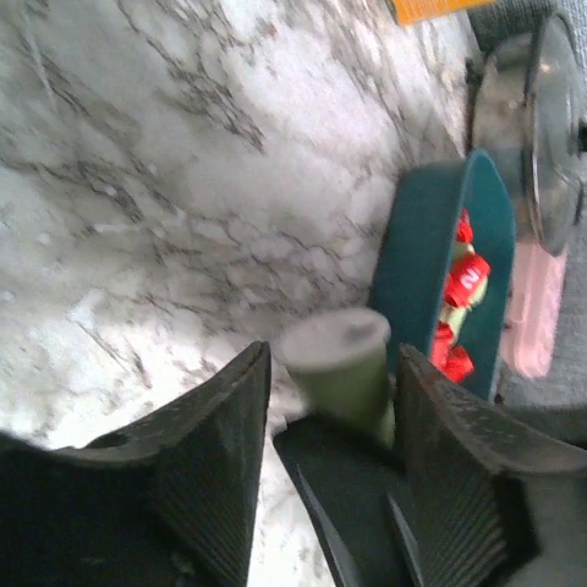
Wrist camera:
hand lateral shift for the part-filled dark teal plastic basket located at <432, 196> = 7.9 cm to the right
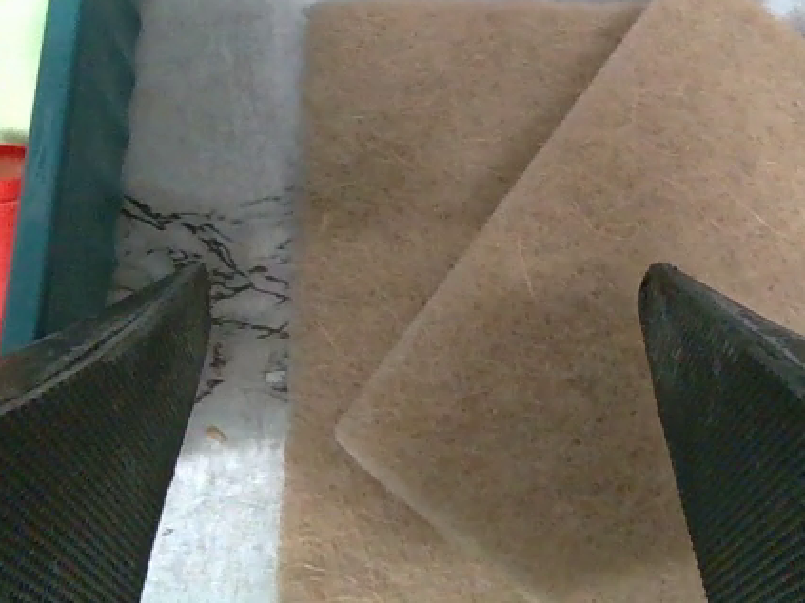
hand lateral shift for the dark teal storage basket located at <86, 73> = 6.3 cm to the left
